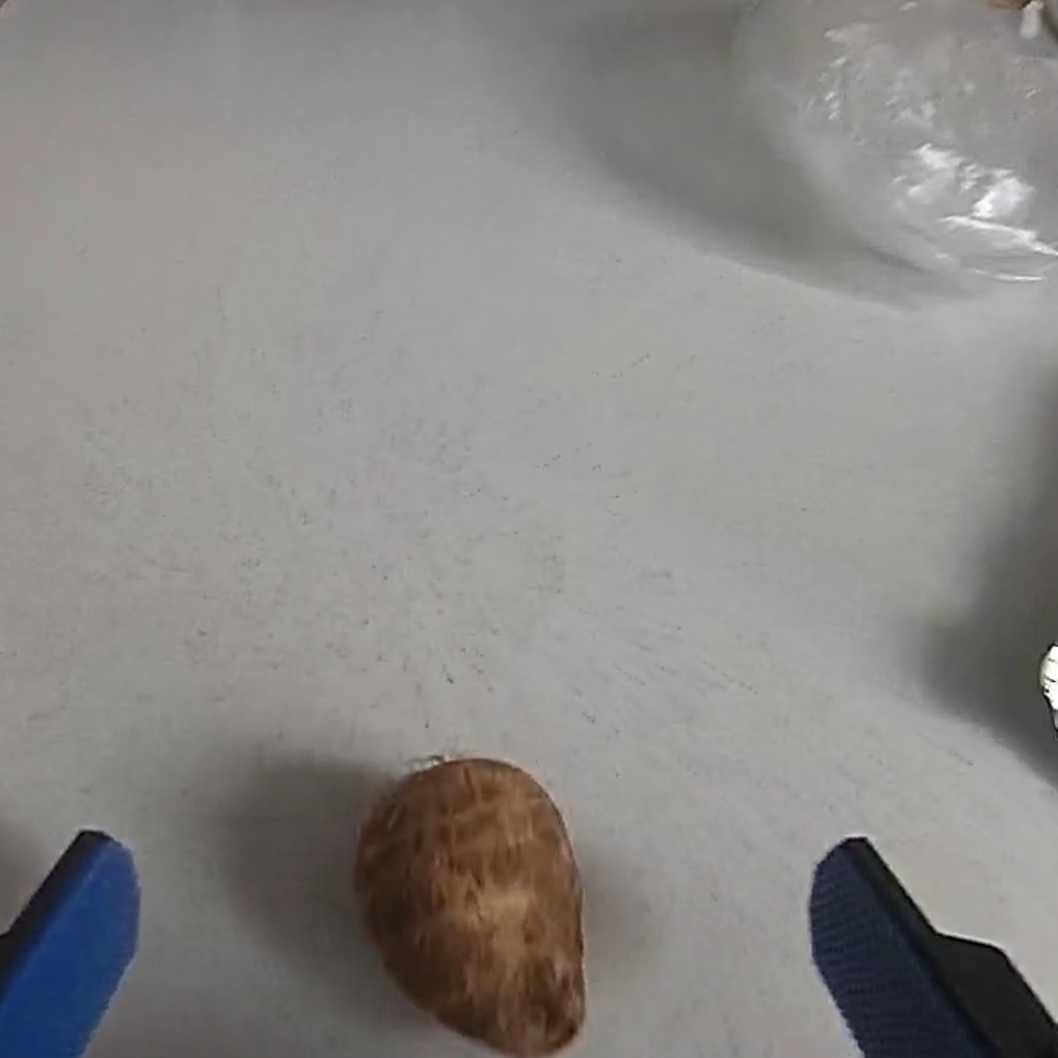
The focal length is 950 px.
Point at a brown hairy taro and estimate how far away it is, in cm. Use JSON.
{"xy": [473, 926], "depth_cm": 10.7}
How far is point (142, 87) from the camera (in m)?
0.233
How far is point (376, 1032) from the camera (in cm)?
12.4
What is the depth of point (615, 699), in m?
0.150
